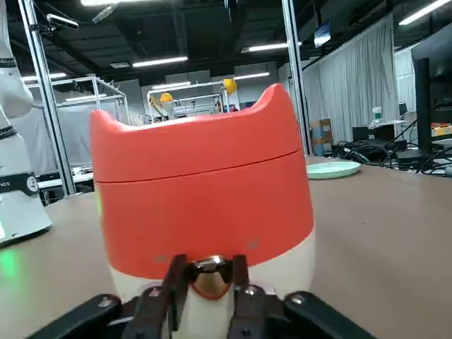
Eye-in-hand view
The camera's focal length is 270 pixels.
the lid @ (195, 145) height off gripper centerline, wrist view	Up: 7 centimetres
